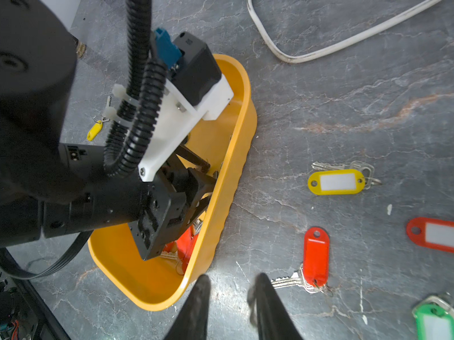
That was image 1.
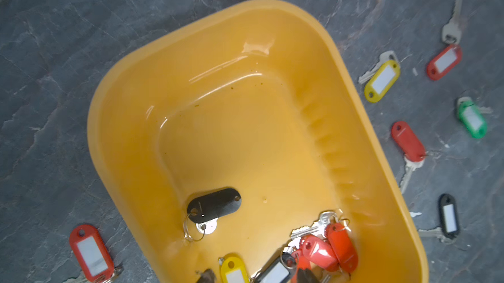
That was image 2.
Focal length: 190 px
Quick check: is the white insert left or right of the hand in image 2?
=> Left.
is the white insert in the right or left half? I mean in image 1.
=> Right.
